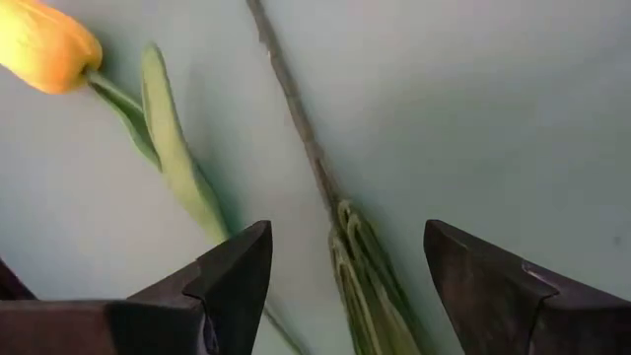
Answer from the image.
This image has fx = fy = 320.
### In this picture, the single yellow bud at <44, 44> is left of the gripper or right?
Left

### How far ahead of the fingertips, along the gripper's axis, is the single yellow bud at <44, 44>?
4.6 cm

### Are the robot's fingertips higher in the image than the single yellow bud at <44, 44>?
No

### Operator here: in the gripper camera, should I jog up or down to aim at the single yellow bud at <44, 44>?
Up

